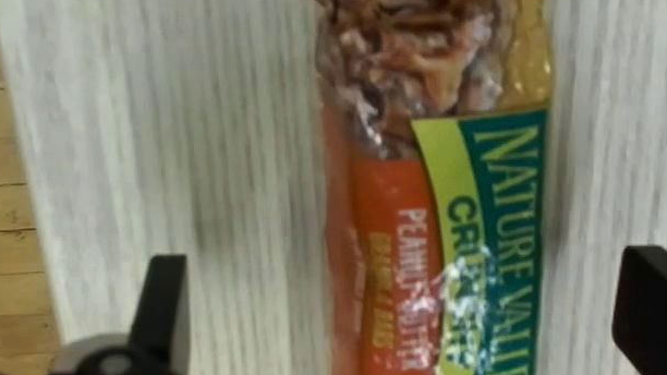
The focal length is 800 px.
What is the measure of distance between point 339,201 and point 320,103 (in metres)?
0.019

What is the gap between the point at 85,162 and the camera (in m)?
0.166

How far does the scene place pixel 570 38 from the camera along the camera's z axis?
0.544 ft

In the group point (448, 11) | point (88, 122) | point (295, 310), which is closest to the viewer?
point (448, 11)

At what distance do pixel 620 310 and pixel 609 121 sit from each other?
39 millimetres

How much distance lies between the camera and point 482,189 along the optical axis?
147 millimetres

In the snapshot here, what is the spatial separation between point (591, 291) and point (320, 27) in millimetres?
90

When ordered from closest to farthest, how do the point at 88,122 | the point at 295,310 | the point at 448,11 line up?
the point at 448,11 < the point at 88,122 < the point at 295,310

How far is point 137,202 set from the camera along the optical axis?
17.0 cm

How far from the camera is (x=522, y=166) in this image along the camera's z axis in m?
0.147

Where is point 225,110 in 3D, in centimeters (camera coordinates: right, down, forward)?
(-2.3, -1.6, 16.4)

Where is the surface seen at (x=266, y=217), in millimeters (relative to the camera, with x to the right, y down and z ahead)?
(-15, 7, 174)

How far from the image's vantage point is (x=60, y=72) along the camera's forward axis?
0.158 metres

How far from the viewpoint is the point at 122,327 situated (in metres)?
0.180

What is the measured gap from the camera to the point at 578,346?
193 mm

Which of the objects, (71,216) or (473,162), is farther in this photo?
(71,216)

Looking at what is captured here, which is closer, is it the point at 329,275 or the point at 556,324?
the point at 329,275

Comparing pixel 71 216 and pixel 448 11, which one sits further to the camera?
pixel 71 216

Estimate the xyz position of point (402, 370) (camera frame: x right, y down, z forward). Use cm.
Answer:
(1.3, 3.6, 15.8)

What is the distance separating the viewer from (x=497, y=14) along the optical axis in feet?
0.465

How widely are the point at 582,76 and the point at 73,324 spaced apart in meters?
0.124

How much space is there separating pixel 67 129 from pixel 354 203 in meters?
0.063

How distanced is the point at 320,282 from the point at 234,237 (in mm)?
22
